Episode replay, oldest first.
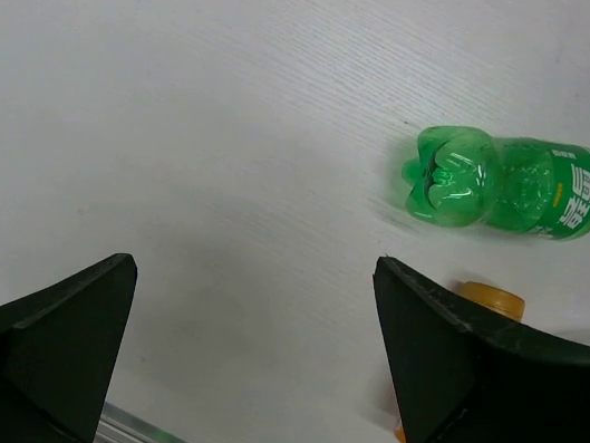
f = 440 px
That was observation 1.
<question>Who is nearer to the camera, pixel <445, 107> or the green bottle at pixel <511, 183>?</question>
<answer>The green bottle at pixel <511, 183>.</answer>
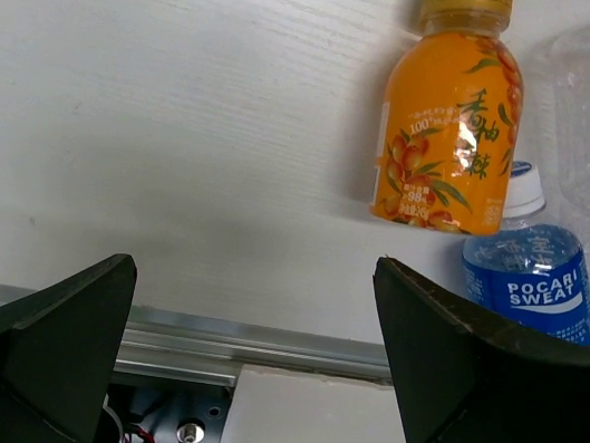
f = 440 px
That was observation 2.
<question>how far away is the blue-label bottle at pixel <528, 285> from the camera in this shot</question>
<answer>9.5in.</answer>
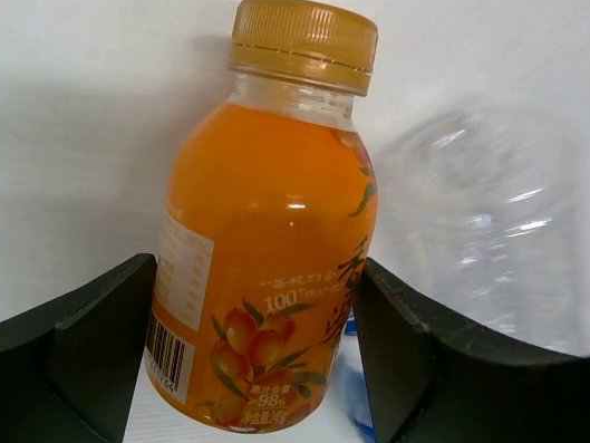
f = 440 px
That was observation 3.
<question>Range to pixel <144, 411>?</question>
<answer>8.9in.</answer>
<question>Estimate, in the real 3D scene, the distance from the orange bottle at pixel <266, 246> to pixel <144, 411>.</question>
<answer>6.7in.</answer>
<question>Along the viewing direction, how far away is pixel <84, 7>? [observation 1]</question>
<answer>11.6in.</answer>
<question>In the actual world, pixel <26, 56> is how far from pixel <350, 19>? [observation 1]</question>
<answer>9.1in.</answer>
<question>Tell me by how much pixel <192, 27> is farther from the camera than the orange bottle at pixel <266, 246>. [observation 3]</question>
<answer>1.9in.</answer>
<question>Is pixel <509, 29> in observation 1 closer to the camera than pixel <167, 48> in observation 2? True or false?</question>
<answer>False.</answer>
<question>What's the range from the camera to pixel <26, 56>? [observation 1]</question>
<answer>11.7in.</answer>
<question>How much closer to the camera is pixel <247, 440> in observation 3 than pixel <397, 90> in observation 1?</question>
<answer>1.8in.</answer>
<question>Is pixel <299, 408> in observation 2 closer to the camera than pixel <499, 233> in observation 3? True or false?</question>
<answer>False.</answer>
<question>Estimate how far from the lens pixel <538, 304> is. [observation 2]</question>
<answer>9.6in.</answer>
